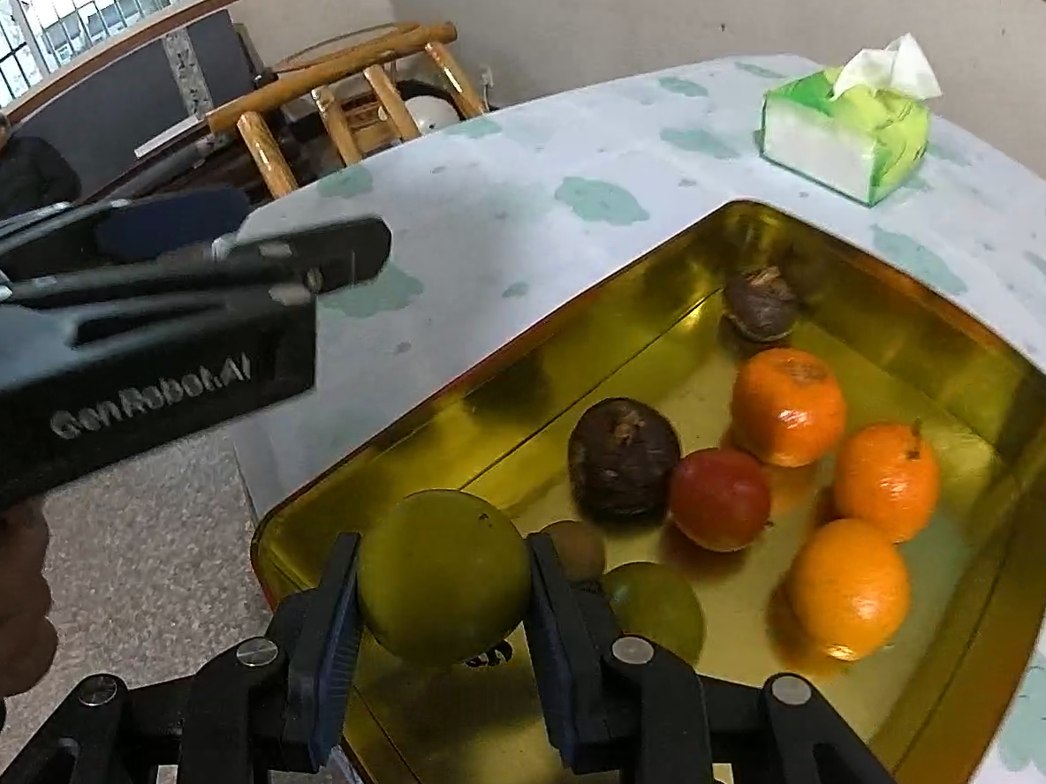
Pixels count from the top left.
If this photo were flipped vertically, which side of the yellow-green fruit at <443, 569> would the tissue pack appear on, left or right?
=> Right
Left or right: which direction should I push the tissue pack to close its gap with the photo's centre line?
=> Left
After rotating the image a quarter turn to the left, would the green fruit at <654, 605> sit below or above the yellow-green fruit at <443, 569>?
=> Above
If you slide a sheet of paper down over the printed photo from its top edge, which of the dark fruit at <624, 449> or the tissue pack gets hidden first?
=> The tissue pack
